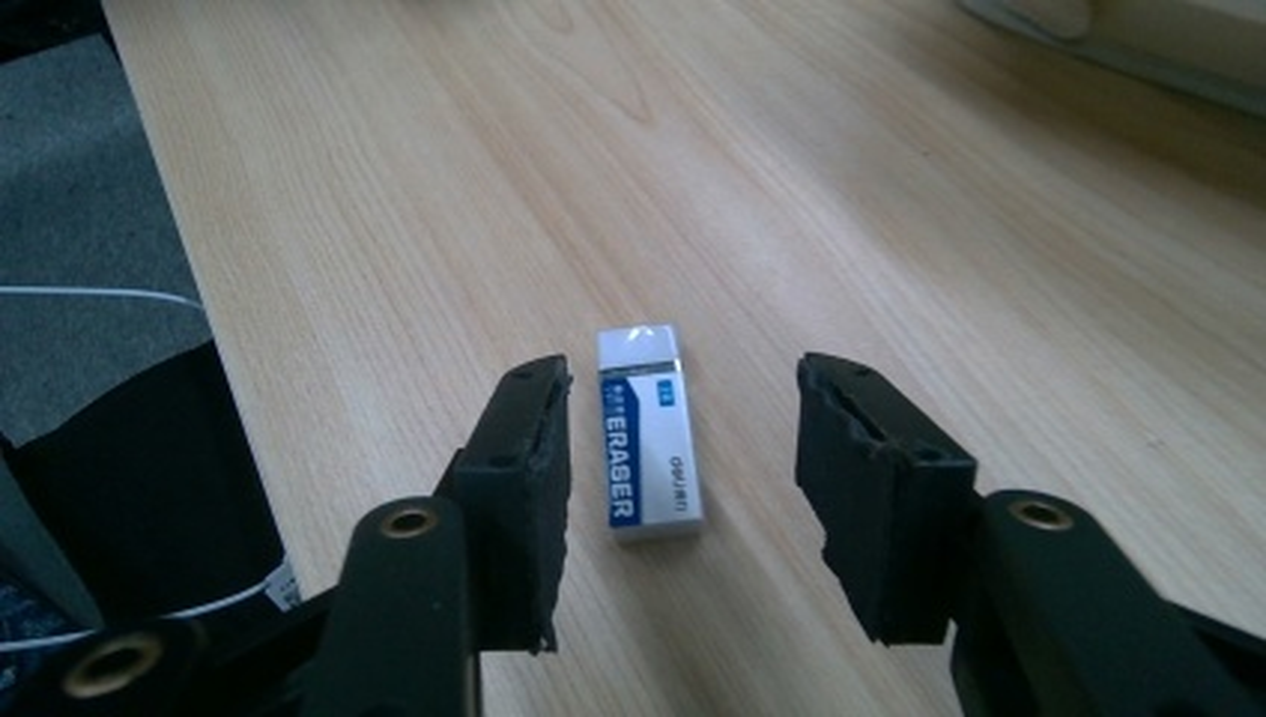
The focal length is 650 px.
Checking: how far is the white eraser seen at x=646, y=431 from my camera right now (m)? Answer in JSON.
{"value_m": 0.124}
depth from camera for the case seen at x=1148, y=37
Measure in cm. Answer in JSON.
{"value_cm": 15.9}
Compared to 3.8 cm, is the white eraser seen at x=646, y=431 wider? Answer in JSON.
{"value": false}
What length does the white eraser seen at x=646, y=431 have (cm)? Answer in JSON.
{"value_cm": 4.2}
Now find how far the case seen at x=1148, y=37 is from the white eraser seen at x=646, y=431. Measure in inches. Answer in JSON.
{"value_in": 6.3}
